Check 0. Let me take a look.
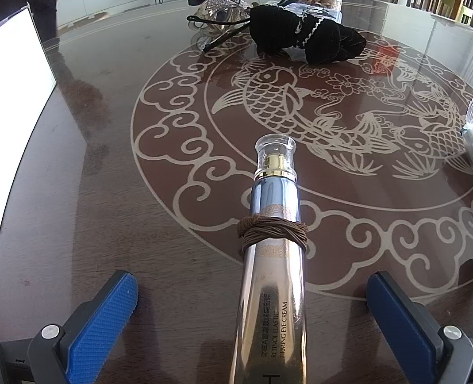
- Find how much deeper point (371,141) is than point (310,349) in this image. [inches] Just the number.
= 2.7
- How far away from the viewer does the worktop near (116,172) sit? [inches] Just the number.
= 6.3
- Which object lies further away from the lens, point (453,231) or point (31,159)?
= point (31,159)
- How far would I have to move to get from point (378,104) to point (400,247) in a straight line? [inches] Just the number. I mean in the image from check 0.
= 4.9
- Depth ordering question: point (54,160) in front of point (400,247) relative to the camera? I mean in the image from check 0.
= No
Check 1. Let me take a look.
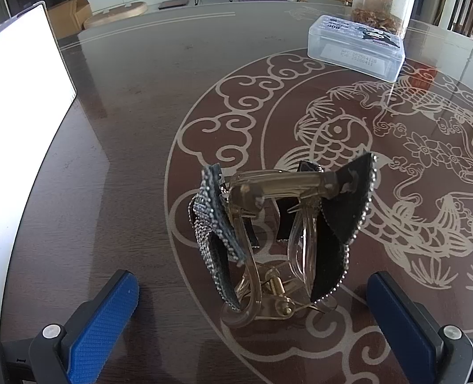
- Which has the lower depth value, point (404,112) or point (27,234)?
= point (27,234)
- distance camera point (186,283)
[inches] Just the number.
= 4.7
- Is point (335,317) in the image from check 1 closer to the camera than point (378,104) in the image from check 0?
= Yes
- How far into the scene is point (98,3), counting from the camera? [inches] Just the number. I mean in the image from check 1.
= 73.6
